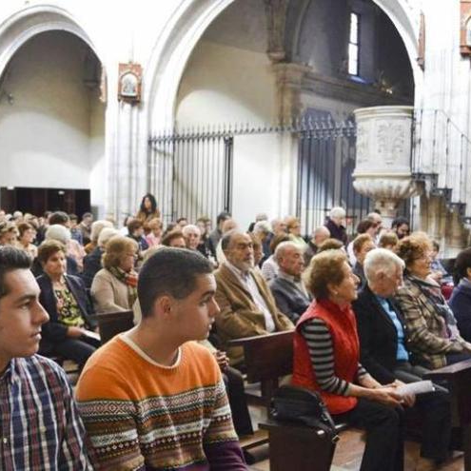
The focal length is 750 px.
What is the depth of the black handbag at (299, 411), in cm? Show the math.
Opposite edges: (270, 407), (336, 425)
Actual span: about 31.2 cm
Apparent span = sqrt((336 - 270)^2 + (425 - 407)^2) = 68 px
Depth = focal length * actual span / apparent span = 750 * 31.2 / 68 = 344.1 cm
